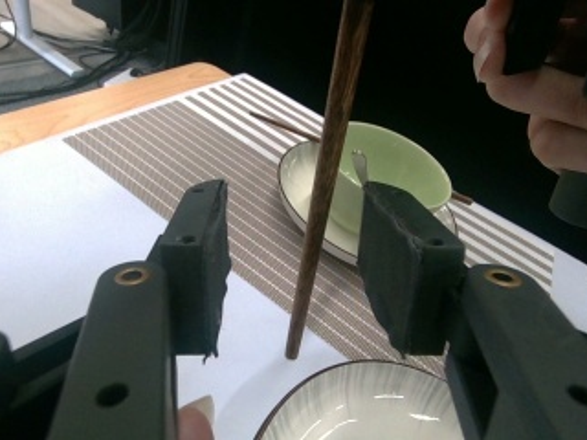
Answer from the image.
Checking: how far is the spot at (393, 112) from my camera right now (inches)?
Roughly 50.2 inches from the viewpoint.
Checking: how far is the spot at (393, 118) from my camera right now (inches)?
Roughly 50.4 inches from the viewpoint.
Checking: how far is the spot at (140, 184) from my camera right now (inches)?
Roughly 13.5 inches from the viewpoint.
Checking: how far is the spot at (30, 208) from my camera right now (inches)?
Roughly 11.3 inches from the viewpoint.
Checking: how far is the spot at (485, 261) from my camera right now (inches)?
Roughly 16.5 inches from the viewpoint.
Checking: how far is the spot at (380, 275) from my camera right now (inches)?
Roughly 3.9 inches from the viewpoint.
